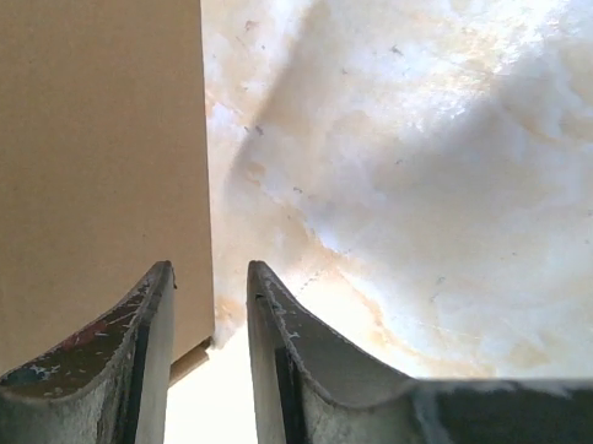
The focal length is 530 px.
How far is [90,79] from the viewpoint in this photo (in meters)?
0.141

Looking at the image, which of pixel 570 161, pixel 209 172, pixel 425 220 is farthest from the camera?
pixel 209 172

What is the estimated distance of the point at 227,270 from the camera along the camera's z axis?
0.637 ft

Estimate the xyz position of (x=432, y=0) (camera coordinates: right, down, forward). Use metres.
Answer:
(0.032, -0.053, 0.128)

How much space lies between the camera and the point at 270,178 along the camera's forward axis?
170 millimetres

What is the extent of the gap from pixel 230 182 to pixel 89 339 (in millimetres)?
100

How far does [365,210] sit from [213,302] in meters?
0.079

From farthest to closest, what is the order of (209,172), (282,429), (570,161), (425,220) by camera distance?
(209,172) > (425,220) > (570,161) > (282,429)

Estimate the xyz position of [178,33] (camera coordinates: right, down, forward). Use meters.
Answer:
(-0.037, -0.059, 0.159)

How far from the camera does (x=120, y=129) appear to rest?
0.153 metres

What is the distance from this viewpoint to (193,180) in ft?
0.593

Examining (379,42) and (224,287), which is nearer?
(379,42)

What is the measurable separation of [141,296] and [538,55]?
100 millimetres

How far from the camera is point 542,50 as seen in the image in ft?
0.397

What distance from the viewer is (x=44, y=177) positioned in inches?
5.46

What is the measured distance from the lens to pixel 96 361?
7.6 centimetres

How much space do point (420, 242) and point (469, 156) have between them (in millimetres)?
27

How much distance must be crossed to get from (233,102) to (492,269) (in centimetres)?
8.9

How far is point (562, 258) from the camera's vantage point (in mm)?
134

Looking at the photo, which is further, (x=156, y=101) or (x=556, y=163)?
(x=156, y=101)

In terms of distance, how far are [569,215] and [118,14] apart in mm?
126

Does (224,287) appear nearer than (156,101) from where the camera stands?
No

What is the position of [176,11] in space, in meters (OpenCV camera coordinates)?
(-0.037, -0.064, 0.156)
